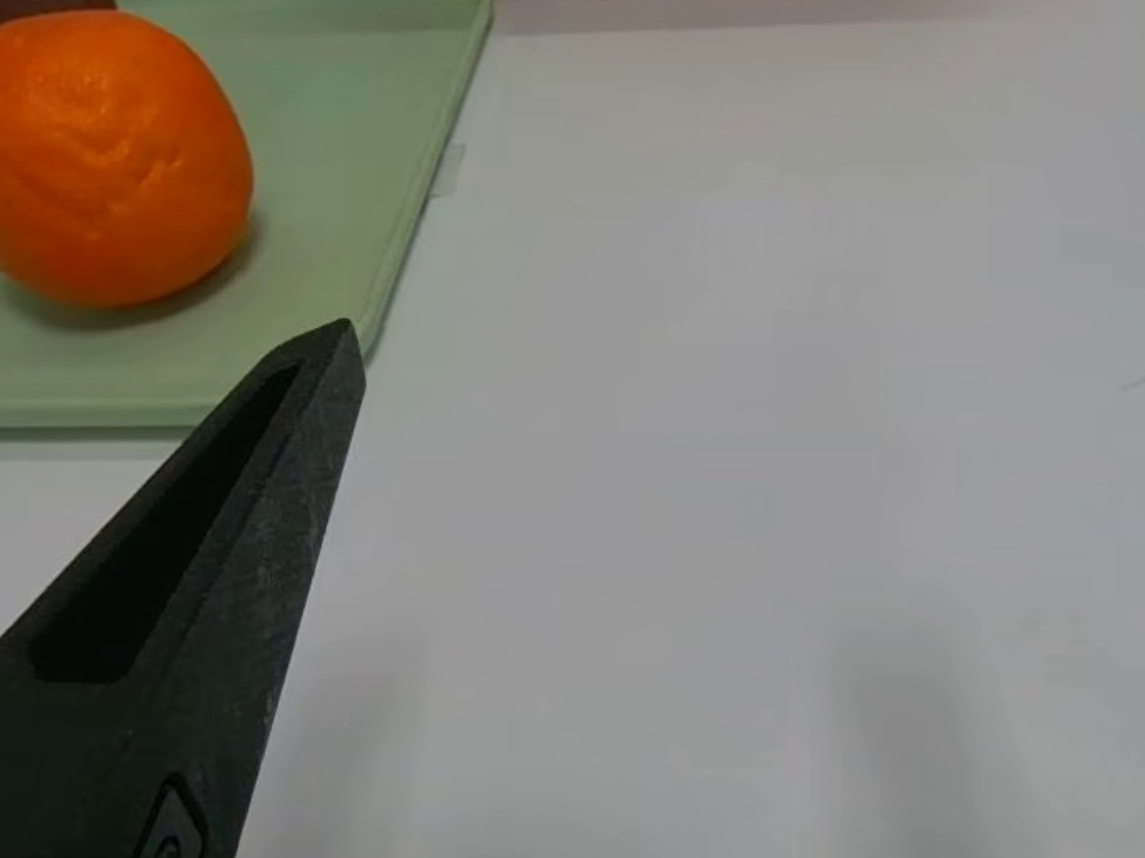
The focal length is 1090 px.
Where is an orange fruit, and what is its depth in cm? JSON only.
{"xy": [87, 140], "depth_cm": 25.7}
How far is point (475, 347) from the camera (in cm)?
28.6
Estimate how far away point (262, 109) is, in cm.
38.2
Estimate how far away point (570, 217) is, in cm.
32.8
